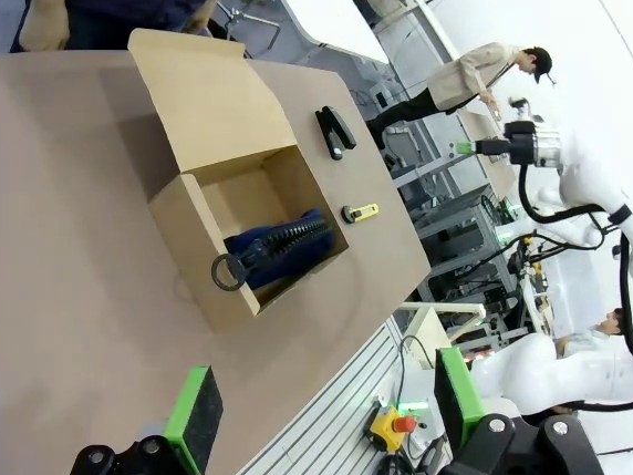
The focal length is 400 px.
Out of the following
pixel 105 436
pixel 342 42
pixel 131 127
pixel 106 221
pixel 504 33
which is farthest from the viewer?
pixel 504 33

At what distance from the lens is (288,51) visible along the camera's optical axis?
244.3 centimetres

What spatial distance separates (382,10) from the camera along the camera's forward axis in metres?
3.594

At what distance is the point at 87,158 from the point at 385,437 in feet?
2.555

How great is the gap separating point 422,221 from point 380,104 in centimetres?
119.5

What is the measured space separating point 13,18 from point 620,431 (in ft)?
13.774

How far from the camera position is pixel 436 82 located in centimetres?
237.1

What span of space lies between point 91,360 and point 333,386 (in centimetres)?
55.6

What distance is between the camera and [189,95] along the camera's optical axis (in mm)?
471

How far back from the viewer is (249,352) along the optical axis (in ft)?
1.698

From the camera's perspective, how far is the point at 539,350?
774 millimetres

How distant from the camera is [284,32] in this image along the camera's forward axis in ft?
8.185

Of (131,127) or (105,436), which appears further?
(131,127)

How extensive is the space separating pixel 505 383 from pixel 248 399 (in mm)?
594

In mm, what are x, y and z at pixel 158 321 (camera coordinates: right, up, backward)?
(-183, -96, -434)

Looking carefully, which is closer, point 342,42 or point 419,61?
point 342,42

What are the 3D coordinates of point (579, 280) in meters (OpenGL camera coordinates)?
(1.676, -0.261, -2.179)

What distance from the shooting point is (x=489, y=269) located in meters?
2.443

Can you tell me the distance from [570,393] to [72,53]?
3.467ft

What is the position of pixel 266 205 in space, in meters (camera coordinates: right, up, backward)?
(-0.080, 0.052, -0.639)

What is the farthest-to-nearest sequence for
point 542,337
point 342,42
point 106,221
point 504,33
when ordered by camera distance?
point 504,33, point 342,42, point 542,337, point 106,221

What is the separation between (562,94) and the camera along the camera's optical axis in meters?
3.144
